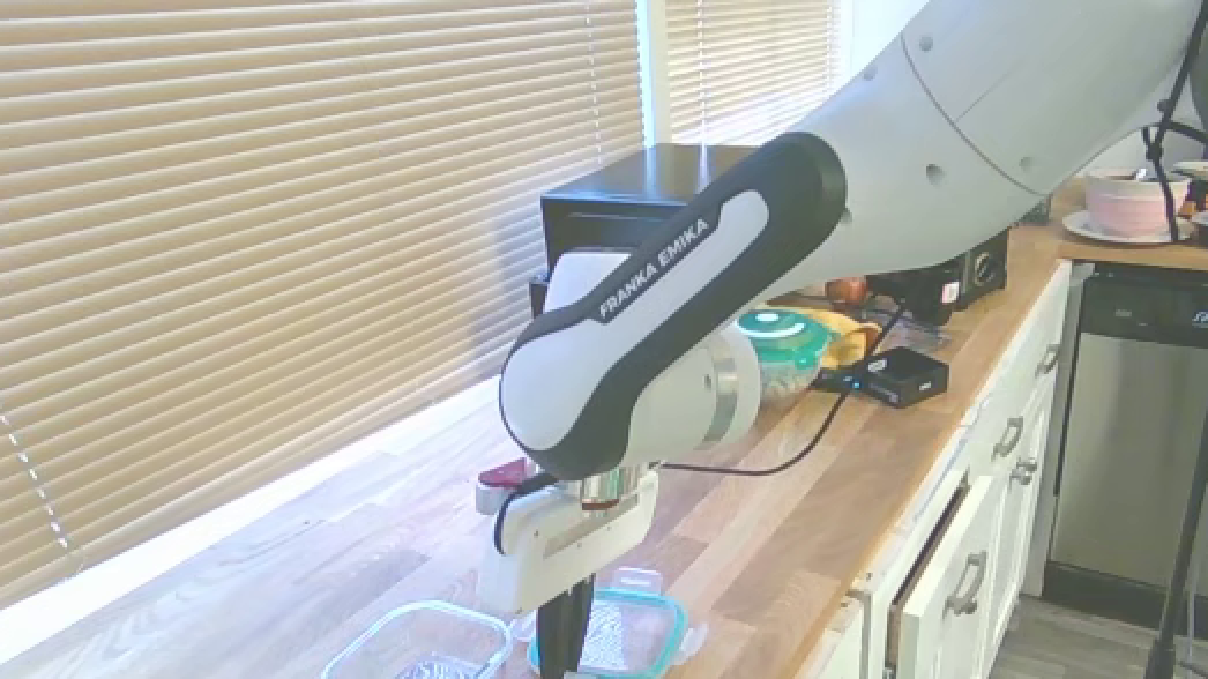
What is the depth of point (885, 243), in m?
0.444
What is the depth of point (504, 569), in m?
0.627
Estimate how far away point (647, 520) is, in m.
0.789
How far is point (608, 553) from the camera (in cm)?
73.7
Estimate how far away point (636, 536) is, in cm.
77.7
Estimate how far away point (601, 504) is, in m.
0.683
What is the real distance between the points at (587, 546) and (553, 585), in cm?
4.7
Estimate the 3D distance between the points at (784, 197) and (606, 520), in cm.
35.7
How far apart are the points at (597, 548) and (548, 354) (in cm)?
24.1
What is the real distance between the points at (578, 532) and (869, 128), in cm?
37.8
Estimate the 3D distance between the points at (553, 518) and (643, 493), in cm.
13.8
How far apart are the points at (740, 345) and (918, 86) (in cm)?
22.1
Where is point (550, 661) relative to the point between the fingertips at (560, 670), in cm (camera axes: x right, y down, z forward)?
-0.6, -1.0, -0.9
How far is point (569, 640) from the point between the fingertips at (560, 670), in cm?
3.8
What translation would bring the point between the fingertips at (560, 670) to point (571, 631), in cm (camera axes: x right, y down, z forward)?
1.2, -3.7, -2.2
